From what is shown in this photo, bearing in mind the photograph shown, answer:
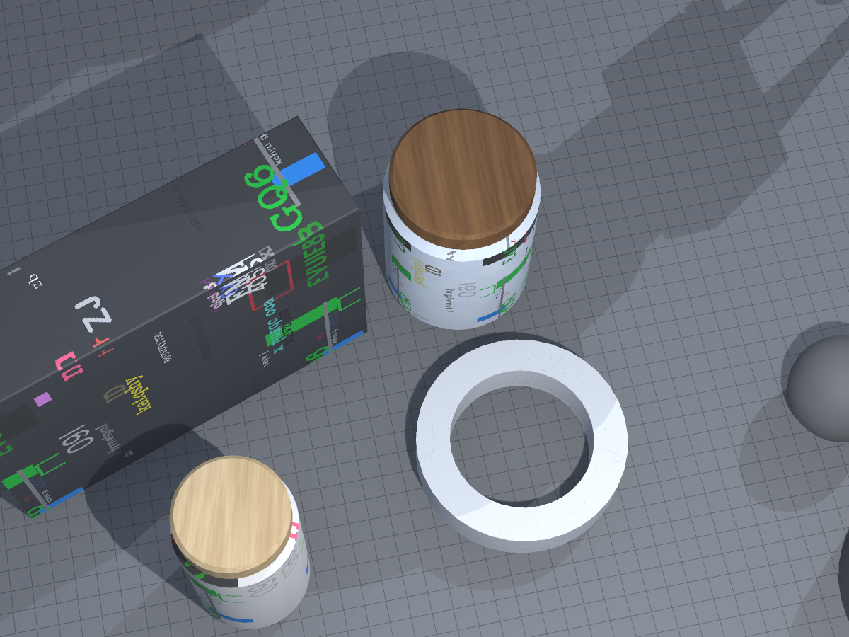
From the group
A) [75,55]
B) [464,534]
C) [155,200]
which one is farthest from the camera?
[75,55]

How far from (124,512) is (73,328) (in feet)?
0.52

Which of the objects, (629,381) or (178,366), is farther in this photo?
(629,381)

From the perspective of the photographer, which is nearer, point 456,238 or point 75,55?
point 456,238

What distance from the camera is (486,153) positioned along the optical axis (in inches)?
31.35

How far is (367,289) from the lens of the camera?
2.932 feet

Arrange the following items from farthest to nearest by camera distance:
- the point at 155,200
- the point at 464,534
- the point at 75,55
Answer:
the point at 75,55 > the point at 464,534 > the point at 155,200

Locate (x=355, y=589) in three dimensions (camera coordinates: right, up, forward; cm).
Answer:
(-3.6, -14.1, 82.8)

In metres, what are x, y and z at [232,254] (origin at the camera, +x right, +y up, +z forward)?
(-0.089, 0.030, 0.732)

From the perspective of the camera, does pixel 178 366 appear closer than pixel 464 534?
Yes

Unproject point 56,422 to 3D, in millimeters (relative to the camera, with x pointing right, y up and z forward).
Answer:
(-175, -50, 755)

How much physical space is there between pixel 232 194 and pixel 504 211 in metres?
0.14

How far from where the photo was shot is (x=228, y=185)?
74.6cm

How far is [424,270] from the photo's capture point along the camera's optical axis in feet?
2.68

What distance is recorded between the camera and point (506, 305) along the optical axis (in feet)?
2.87

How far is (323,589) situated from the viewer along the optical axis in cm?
82.7

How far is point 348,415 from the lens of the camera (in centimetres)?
86.5

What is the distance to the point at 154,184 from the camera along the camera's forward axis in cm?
91.8

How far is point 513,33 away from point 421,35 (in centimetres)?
5.6

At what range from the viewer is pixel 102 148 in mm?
927

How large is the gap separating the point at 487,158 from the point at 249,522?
21.9cm

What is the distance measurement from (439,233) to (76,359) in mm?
187

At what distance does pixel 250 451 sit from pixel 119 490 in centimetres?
7.2
